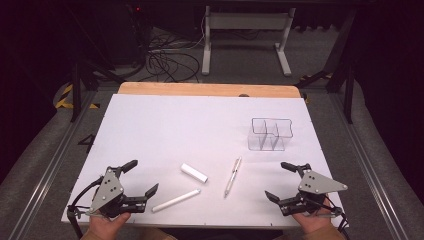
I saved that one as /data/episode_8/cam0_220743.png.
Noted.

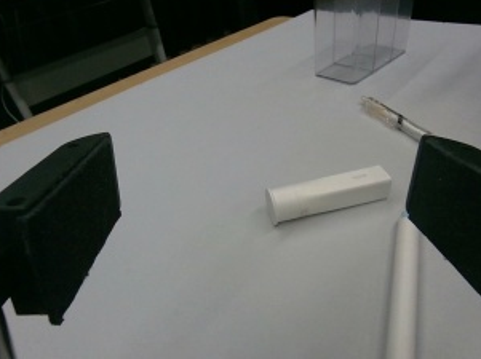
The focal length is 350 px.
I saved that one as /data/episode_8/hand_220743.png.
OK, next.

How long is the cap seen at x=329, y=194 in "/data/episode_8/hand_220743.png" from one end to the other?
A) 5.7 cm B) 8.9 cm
B) 8.9 cm
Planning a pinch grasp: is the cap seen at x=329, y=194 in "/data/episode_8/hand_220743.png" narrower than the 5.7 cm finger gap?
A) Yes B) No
A) Yes
